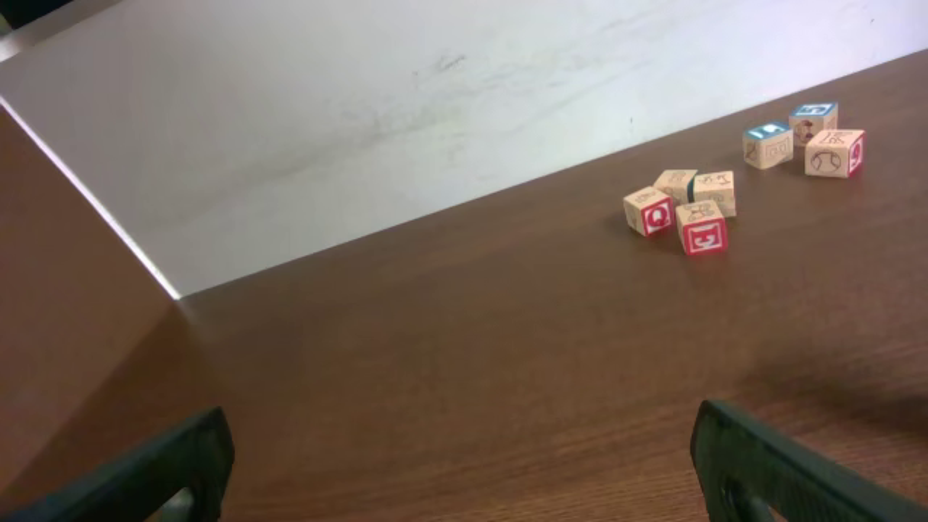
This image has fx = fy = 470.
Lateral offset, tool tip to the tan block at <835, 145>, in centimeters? Right 30.2 centimeters
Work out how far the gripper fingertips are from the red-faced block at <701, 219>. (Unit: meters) About 0.330 meters
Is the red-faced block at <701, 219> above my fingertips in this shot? Yes
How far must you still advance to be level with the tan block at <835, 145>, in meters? About 0.313 meters
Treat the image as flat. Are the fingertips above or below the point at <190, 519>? Above
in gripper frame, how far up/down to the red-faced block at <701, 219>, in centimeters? Down 5.7 centimeters
